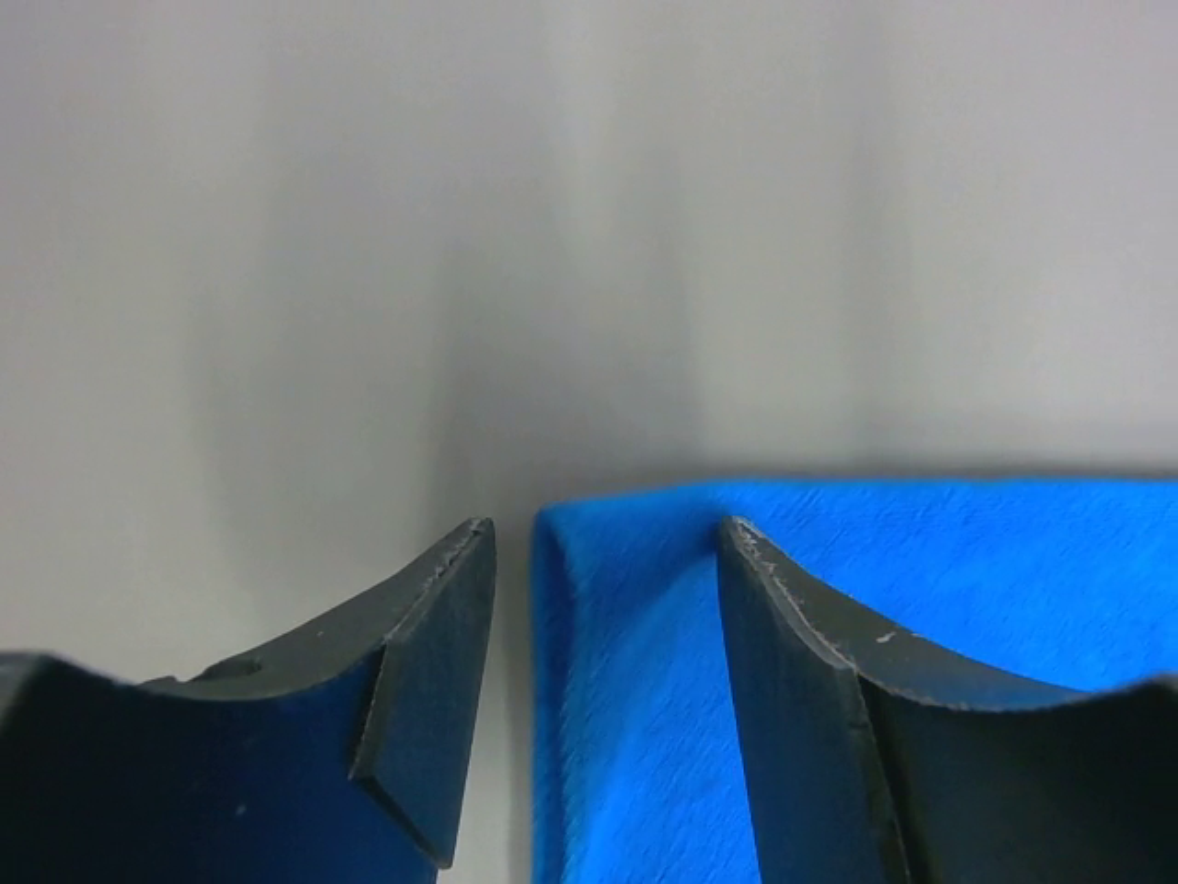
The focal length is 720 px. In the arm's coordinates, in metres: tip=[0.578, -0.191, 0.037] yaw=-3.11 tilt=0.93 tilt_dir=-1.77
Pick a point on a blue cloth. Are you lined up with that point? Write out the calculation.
Blue cloth: at (1044, 581)
Where the gripper would land, going straight down: (597, 533)
Gap right in the picture ≈ 0.119 m
Gap up in the picture ≈ -0.017 m
Picture right, in the arm's axes = (cos(yaw), sin(yaw)) = (cos(-3.11), sin(-3.11)) = (-1.000, -0.032)
Picture up, in the arm's axes = (-sin(yaw), cos(yaw)) = (0.032, -1.000)
Move = gap right × picture right + gap up × picture up = 0.119 × (-1.000, -0.032) + (-0.017) × (0.032, -1.000) = (-0.120, 0.013) m
New position = tip + move = (0.578, -0.191) + (-0.120, 0.013) = (0.458, -0.178) m
Distance to move = √((-0.120)² + 0.013²) = 0.121 m
Lined up (within 0.02 m)? 0.121 ≥ 0.02, so no
